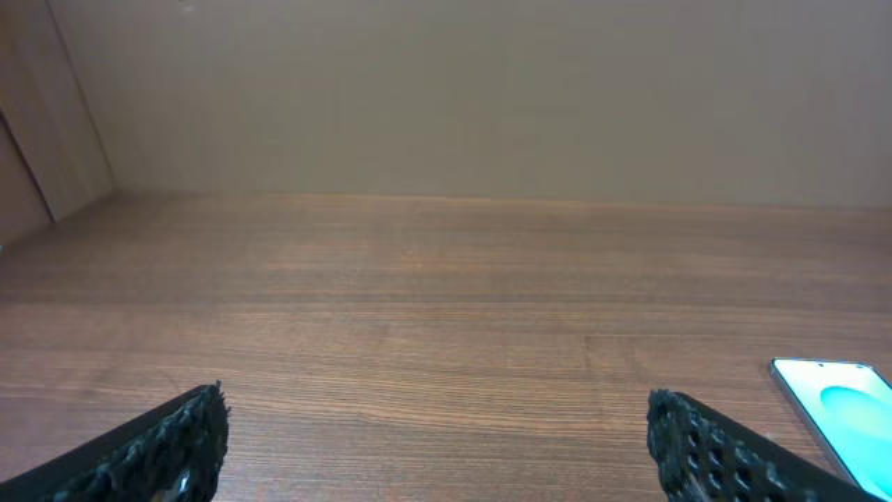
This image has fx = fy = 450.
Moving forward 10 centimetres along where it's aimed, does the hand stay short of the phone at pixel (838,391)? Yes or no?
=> Yes.
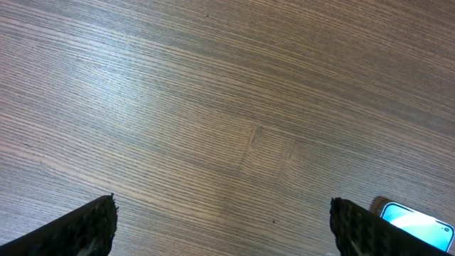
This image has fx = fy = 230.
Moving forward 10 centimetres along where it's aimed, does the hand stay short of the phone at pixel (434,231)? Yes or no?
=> No.
